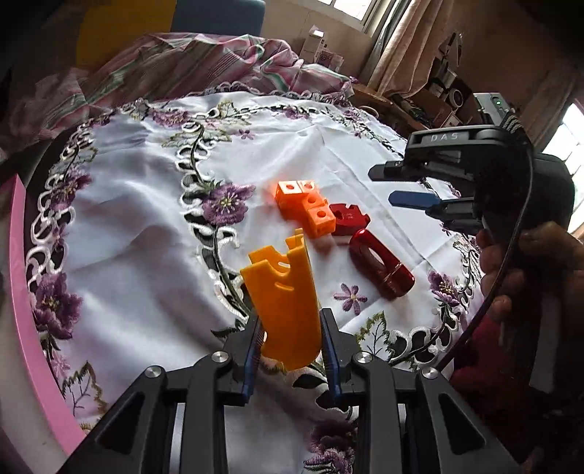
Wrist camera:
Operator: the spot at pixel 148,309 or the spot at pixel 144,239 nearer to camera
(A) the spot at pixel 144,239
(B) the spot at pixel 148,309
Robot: B
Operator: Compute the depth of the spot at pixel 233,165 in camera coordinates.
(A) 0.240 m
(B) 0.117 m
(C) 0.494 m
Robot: A
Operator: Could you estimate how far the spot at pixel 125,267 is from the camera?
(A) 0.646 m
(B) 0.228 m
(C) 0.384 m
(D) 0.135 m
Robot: D
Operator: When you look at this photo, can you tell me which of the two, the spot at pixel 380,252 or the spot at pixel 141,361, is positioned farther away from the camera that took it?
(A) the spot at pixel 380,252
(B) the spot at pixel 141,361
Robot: A
